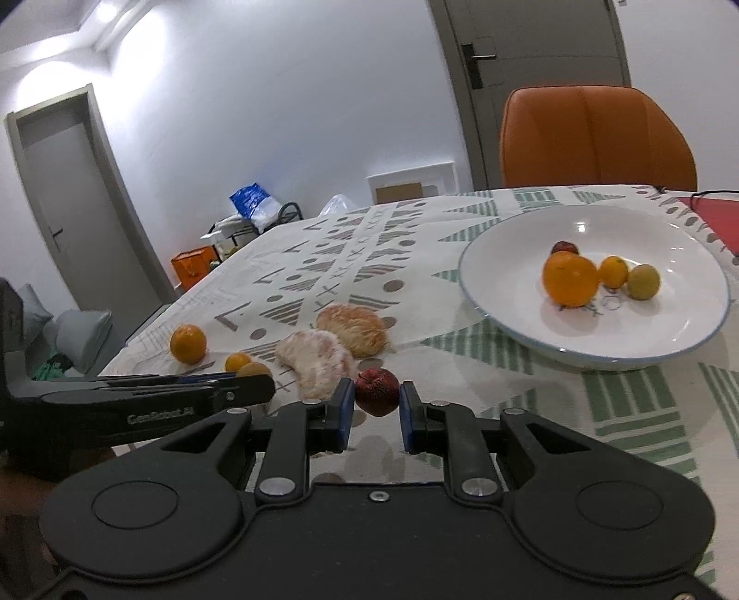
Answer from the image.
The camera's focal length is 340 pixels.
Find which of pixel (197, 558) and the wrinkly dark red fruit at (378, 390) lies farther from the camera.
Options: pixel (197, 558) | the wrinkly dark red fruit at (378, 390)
the wrinkly dark red fruit at (378, 390)
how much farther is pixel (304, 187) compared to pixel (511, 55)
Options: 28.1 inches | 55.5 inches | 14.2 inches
28.1 inches
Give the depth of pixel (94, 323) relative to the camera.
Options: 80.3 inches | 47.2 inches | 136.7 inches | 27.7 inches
47.2 inches
